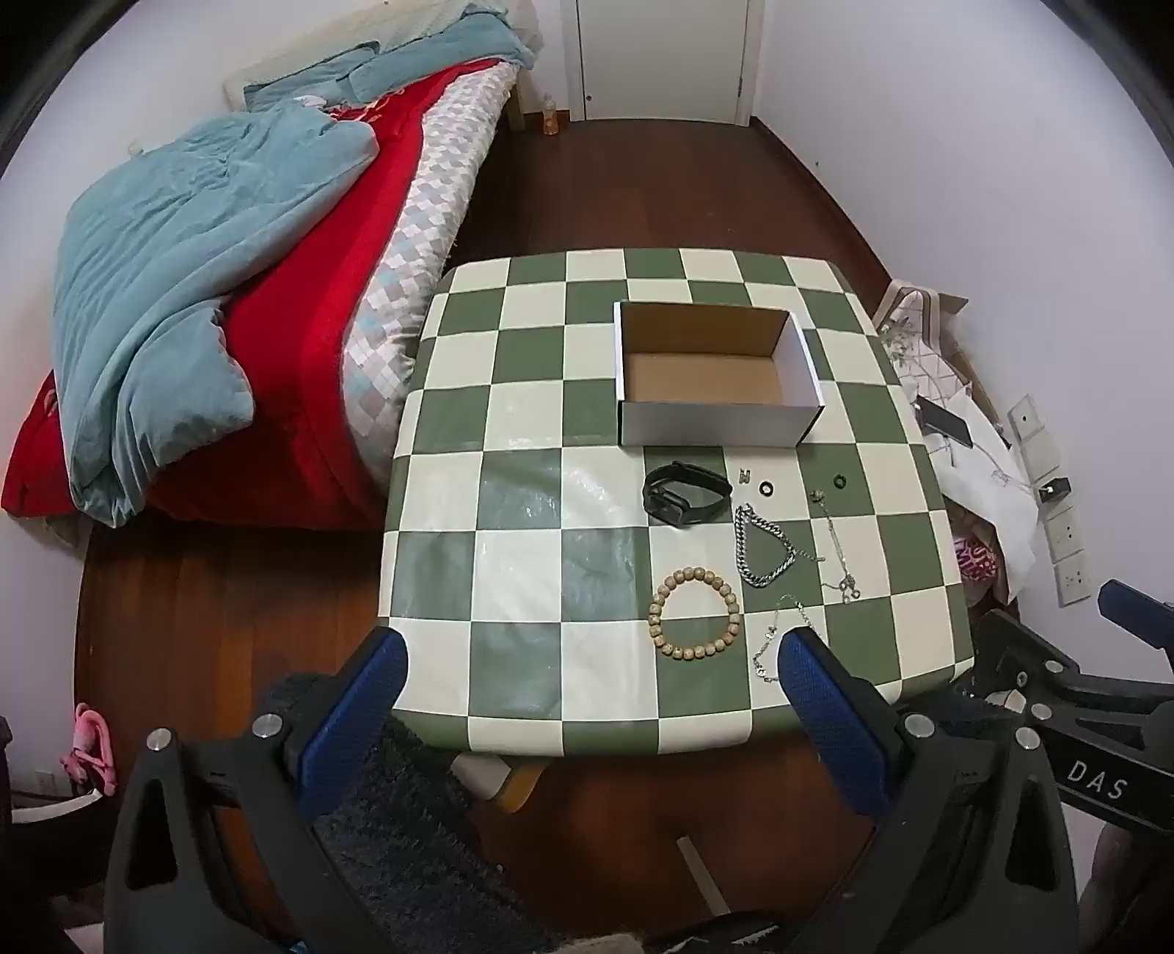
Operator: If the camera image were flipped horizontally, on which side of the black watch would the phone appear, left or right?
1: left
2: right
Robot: 1
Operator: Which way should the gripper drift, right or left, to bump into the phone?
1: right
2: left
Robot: 1
